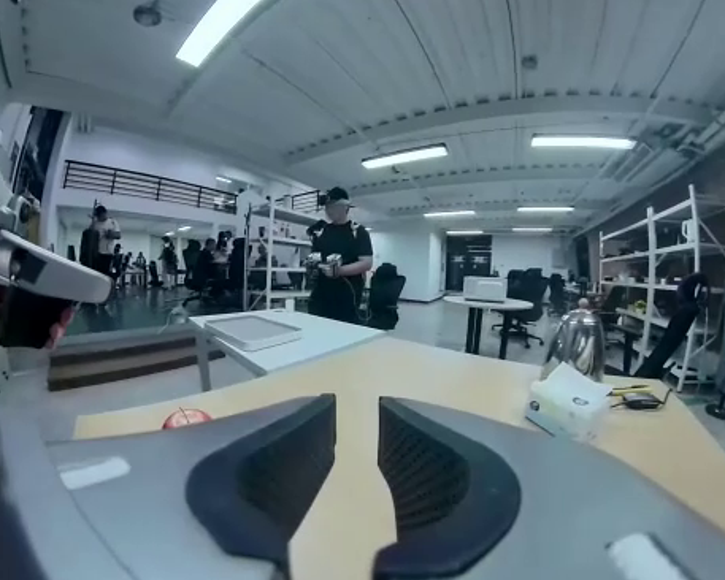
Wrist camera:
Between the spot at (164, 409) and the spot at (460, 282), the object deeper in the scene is the spot at (460, 282).
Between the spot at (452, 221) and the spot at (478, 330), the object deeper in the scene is the spot at (452, 221).
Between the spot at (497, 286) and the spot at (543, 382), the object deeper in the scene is the spot at (497, 286).
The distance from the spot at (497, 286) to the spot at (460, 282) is 3.23m.
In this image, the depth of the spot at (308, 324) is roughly 1.14m.
